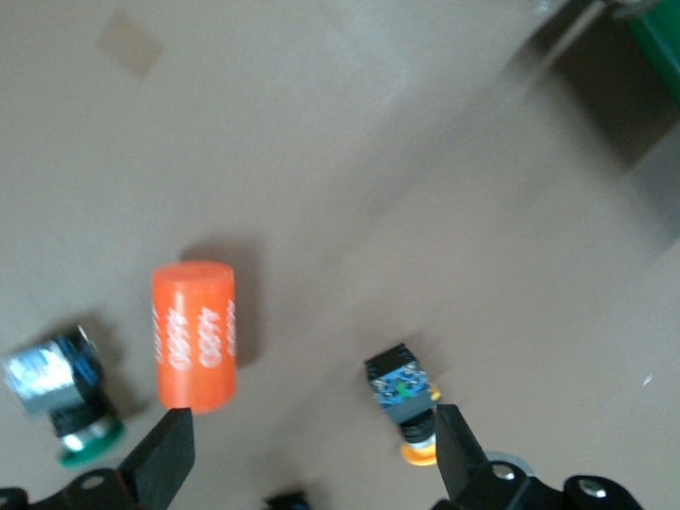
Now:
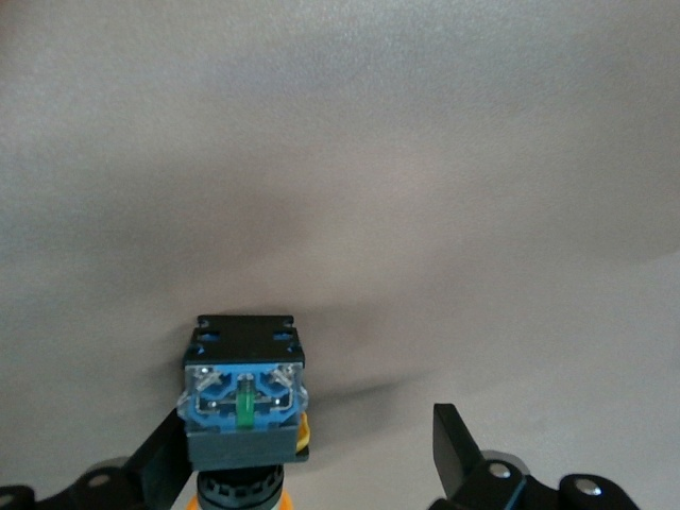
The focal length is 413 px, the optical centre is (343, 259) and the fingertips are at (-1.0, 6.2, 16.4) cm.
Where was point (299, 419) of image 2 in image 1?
[427, 385]
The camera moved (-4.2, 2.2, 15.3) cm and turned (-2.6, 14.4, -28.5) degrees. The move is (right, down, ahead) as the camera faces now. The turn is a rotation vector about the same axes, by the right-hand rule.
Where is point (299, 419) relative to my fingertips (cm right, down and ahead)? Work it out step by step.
Same point in image 1: (427, 385)
Lens distortion: small
With the camera's turn undone = (427, 385) rotated by (2.6, -14.4, 28.5) degrees = (261, 365)
Parallax in y = 365 - 419 = -54 px
Pixels from centre = 365 - 259 = 106 px
Depth = (focal length × move down - pixels from centre × move ahead) / parallax = (413 × 2.2 - 106 × 15.3) / (-54) = (908.6 - 1621.8) / (-54) = -713.2 / (-54) = 13.2 cm
Right of the camera = (x - centre x) × depth / focal length = (299 - 343) × 13.2 / 413 = -1.4 cm
Down from the camera = (y - centre y) × depth / focal length = (419 - 259) × 13.2 / 413 = 5.1 cm
From the fingertips = (right, down, depth) - fingertips = (-1.4, 5.1, 13.2) - (-1.0, 6.2, 16.4) = (-0.4, -1.1, -3.2) cm
If I closed now, would that point be between the fingertips? maybe
